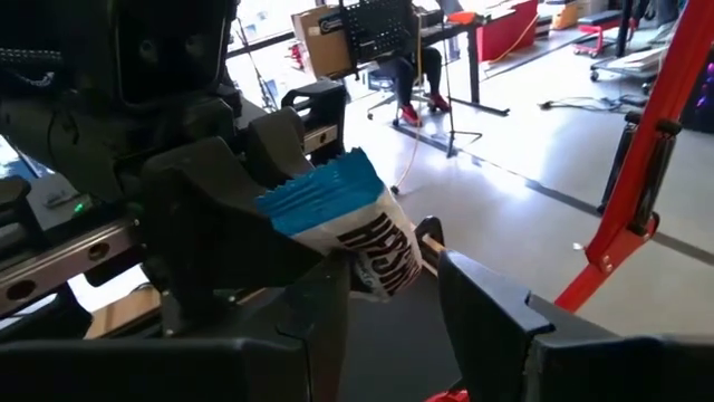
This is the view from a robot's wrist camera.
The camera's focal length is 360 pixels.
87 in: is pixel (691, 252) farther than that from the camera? No
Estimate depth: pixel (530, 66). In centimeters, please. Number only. 394.3
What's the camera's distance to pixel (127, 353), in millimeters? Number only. 34
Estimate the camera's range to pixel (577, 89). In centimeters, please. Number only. 321.4
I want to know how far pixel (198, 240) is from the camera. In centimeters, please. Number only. 12.7
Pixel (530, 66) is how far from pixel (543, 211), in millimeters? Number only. 2624
